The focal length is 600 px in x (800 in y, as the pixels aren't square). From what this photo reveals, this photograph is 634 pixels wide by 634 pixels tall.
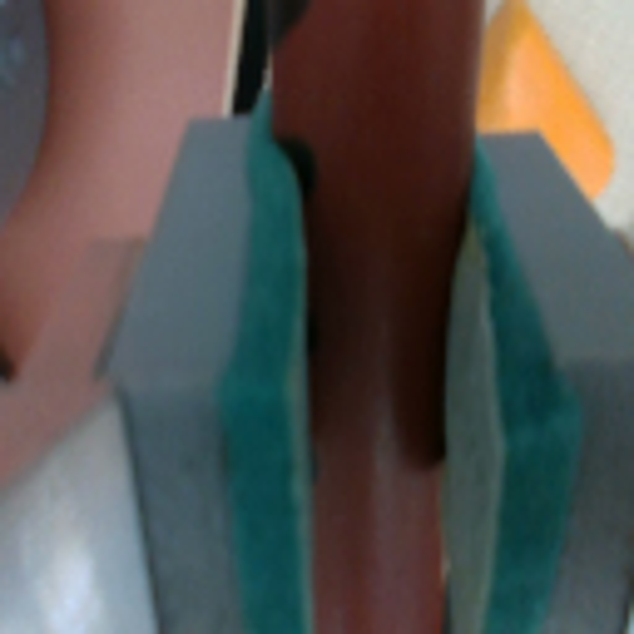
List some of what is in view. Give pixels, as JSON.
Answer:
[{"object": "brown sausage", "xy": [383, 225]}]

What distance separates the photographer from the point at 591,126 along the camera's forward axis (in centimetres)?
21.6

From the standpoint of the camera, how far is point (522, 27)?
20.5 centimetres

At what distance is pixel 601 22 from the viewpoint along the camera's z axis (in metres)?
0.212
